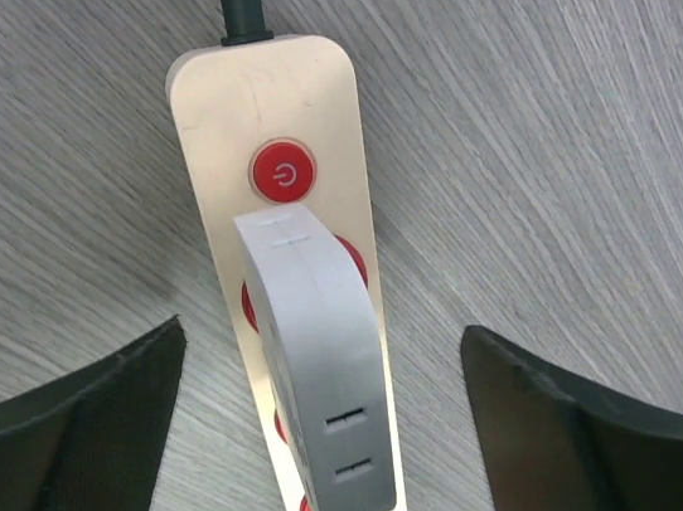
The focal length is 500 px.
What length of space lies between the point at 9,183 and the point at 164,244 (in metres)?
0.04

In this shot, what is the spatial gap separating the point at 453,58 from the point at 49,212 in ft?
0.43

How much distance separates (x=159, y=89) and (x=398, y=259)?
9.7 cm

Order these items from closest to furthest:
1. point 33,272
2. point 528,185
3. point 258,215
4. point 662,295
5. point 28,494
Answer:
point 28,494
point 258,215
point 33,272
point 528,185
point 662,295

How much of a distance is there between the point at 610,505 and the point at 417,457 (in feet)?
0.54

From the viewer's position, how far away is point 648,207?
21.3 centimetres

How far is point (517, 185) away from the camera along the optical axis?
0.19m

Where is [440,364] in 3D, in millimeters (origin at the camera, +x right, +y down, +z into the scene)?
(42, 46, 208)

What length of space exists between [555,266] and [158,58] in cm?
16.8

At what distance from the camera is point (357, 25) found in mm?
148

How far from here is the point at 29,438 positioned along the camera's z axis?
0.229 feet

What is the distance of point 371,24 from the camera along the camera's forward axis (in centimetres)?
14.9

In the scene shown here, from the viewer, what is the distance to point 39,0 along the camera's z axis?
0.12 meters

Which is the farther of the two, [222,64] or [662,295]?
[662,295]

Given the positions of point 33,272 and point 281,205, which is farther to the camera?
point 33,272

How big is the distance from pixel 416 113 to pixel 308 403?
11.2cm

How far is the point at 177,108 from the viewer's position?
11.4 centimetres

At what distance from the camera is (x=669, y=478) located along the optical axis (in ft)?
0.20

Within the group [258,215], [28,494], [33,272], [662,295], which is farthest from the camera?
[662,295]

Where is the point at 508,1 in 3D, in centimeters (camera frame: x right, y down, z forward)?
(5.3, -8.1, 16.0)

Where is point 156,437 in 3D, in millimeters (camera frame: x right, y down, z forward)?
(-46, 46, 122)

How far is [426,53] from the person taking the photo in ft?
0.52

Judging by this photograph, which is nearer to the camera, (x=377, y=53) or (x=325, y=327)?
(x=325, y=327)
